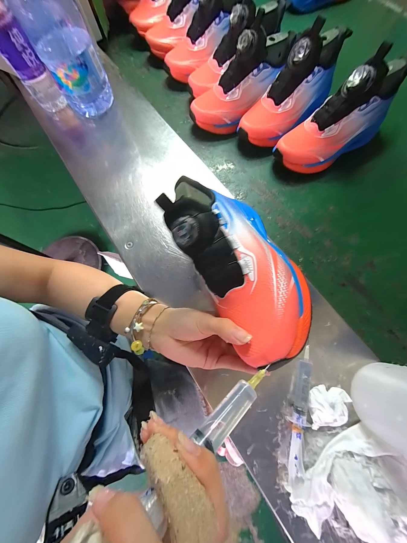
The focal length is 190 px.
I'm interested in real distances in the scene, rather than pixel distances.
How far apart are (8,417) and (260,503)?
111.8cm

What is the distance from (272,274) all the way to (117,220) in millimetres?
306

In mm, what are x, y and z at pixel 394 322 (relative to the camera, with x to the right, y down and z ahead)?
(316, 85, 315)

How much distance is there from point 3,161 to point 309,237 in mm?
1712

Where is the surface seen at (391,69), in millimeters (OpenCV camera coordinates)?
(314, -337, 318)

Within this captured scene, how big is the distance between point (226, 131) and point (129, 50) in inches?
16.01

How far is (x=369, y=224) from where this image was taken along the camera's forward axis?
0.360 m

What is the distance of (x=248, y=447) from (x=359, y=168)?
0.540 meters

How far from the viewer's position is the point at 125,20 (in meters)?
0.509

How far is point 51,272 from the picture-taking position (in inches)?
10.04

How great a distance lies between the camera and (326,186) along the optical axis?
0.388 m

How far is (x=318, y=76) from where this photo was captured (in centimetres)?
37.6

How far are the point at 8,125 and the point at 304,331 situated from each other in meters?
2.134

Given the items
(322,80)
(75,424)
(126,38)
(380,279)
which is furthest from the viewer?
(126,38)

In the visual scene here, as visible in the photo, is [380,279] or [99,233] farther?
[99,233]

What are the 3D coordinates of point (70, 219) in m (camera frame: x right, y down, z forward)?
(-0.821, -0.324, 1.179)

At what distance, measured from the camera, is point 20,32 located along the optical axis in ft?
1.120

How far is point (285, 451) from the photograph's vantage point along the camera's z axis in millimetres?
247

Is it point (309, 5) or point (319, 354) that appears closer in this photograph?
point (319, 354)

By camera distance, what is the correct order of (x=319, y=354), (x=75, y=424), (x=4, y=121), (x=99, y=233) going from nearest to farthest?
(x=75, y=424), (x=319, y=354), (x=99, y=233), (x=4, y=121)

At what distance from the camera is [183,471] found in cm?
9.5

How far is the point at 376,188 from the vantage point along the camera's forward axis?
38.3 cm

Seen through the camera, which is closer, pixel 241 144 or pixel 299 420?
pixel 299 420
